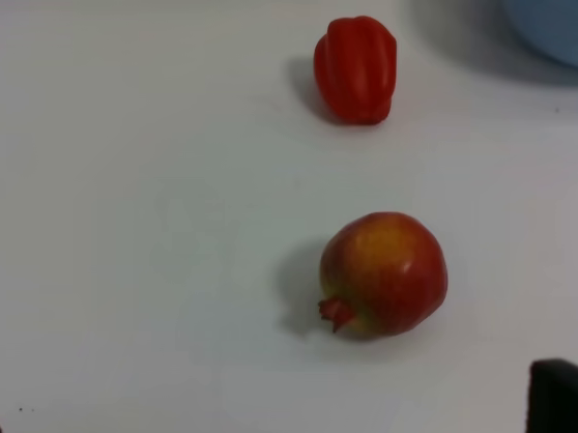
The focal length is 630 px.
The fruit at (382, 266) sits 370 mm from the camera.
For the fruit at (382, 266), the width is 77 mm.
